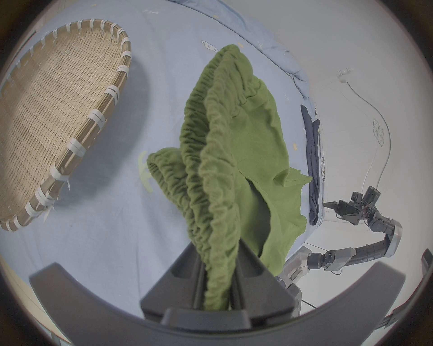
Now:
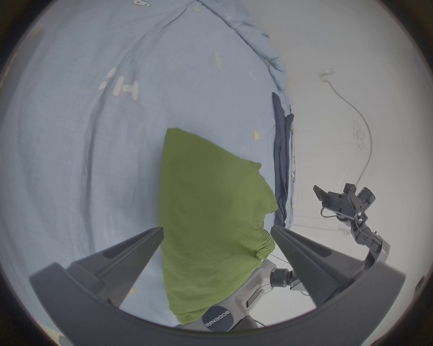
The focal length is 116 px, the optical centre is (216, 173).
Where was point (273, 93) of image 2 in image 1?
[301, 105]
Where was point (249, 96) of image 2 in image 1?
[287, 116]
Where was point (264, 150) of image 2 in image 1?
[300, 157]
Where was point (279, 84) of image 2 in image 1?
[304, 93]
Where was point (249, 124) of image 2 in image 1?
[290, 139]
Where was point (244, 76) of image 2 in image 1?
[282, 101]
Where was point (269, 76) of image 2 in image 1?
[295, 89]
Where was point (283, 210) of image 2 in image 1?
[316, 204]
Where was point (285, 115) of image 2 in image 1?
[312, 121]
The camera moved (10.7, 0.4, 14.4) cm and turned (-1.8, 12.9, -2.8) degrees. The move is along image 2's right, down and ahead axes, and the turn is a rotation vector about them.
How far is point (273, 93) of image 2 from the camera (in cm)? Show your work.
Same point in image 1: (301, 105)
Lens distortion: too large to triangulate
Depth: about 48.8 cm
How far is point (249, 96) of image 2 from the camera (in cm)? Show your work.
Same point in image 1: (287, 116)
Lens distortion: too large to triangulate
Depth: about 31.2 cm
